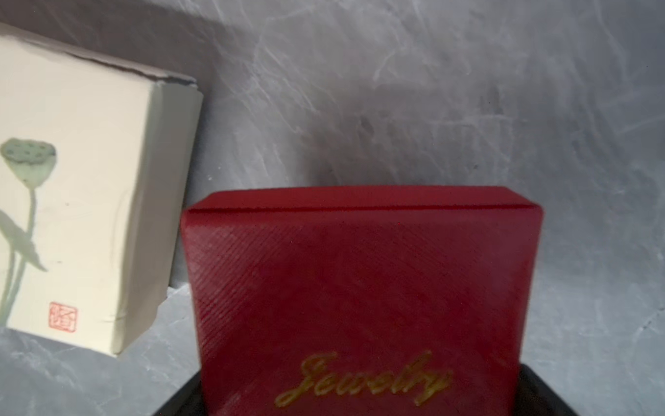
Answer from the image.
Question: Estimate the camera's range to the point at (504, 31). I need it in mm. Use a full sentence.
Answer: From where the picture was taken, the point at (504, 31) is about 116 millimeters away.

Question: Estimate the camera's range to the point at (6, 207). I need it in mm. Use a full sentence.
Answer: From where the picture was taken, the point at (6, 207) is about 111 millimeters away.

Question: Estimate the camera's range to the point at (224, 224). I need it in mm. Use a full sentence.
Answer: From where the picture was taken, the point at (224, 224) is about 75 millimeters away.

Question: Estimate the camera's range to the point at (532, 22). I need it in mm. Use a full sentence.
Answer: From where the picture was taken, the point at (532, 22) is about 114 millimeters away.

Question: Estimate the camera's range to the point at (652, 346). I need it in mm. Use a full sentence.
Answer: From where the picture was taken, the point at (652, 346) is about 137 millimeters away.

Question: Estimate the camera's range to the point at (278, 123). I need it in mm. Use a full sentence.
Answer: From where the picture was taken, the point at (278, 123) is about 133 millimeters away.

